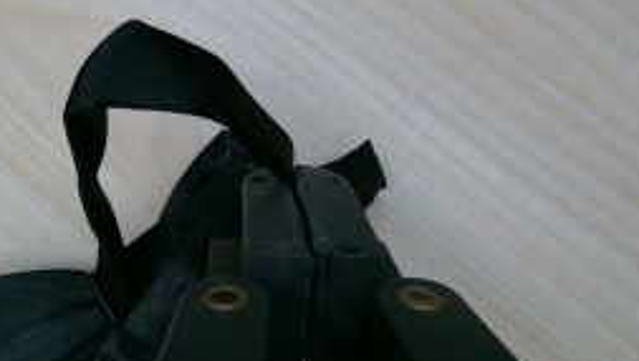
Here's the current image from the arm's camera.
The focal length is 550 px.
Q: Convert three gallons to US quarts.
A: 12 quarts
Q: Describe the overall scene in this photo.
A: A dark gripper reaches in from the bottom of the view with its jaws closed on a piece of black fabric. Part of the fabric forms a loop, and more dark material lies toward the left. The background is a pale surface with a wood-like grain.
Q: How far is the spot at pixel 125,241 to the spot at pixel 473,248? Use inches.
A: 4.2 in
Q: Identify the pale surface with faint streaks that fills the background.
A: A light wood-grain tabletop
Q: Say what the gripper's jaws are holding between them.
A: Black fabric strap or ribbon
